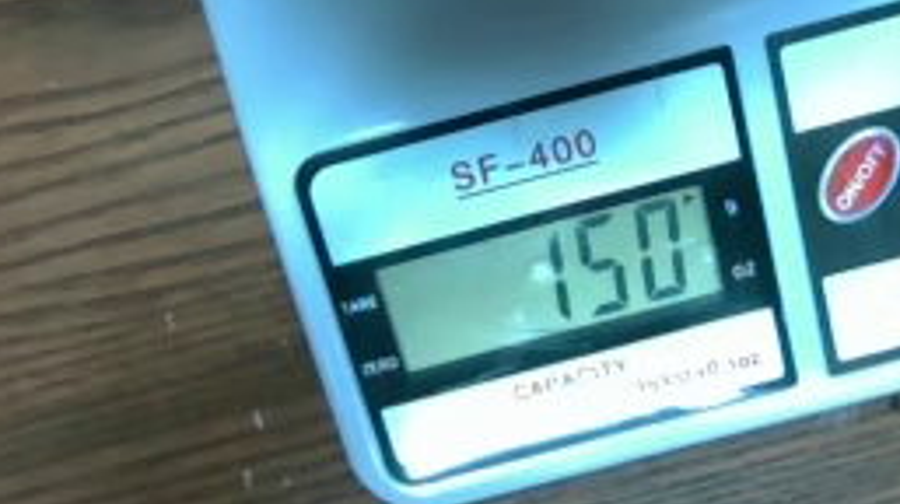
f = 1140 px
Input: Does the display at (621, 260) have a width larger than 2 in?
Output: No
Input: Does the display at (621, 260) need to be pushed right or left to be horizontally centred in the photo?
Output: Left
Input: Would the white scale at (698, 187) have to shift to the right or to the left to be centred horizontally in the shot?
Output: Left
